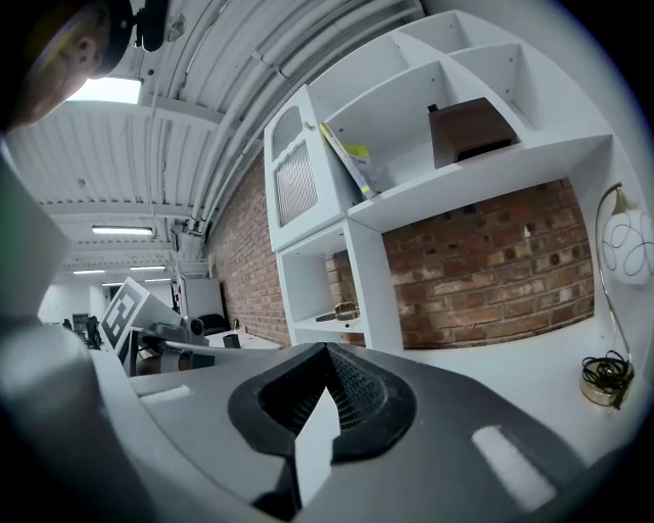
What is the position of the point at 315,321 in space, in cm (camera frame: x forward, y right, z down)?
(46.2, -3.4, 17.7)

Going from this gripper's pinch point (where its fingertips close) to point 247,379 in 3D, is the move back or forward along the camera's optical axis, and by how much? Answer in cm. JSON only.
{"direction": "back", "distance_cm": 4.9}

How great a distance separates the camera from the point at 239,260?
5.139ft

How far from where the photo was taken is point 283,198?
481 millimetres

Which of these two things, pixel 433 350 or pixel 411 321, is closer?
pixel 433 350

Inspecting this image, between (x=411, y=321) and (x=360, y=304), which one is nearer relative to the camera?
(x=360, y=304)

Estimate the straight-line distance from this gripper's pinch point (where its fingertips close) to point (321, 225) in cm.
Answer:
30.3

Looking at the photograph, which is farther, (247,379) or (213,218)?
(213,218)

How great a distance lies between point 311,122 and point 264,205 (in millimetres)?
945

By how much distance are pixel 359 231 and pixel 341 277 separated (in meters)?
0.370

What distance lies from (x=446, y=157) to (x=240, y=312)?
2.021m

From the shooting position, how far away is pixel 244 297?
150.8cm

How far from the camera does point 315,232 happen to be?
39.8cm

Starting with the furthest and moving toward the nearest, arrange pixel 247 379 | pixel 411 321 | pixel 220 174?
pixel 220 174 → pixel 411 321 → pixel 247 379

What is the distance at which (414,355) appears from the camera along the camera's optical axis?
0.436 meters

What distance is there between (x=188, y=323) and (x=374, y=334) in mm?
337

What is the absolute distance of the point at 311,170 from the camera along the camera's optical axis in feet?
1.294

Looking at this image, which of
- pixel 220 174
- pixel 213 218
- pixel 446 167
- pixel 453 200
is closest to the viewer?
pixel 446 167

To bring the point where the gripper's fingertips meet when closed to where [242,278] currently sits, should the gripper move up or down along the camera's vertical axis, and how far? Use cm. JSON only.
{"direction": "down", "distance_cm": 9.8}

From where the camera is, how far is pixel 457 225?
41.3 centimetres

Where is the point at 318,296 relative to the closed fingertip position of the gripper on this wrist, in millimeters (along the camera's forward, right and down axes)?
(492, -25, 75)

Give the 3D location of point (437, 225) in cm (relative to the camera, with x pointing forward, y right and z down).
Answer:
(45.5, 38.3, -13.4)

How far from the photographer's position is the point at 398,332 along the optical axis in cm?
44.1

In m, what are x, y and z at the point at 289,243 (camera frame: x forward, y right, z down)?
(0.461, -0.112, -0.063)

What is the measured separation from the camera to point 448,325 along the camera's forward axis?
0.433m

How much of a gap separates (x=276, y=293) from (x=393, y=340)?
35.05 inches

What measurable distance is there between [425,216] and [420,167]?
0.180 meters
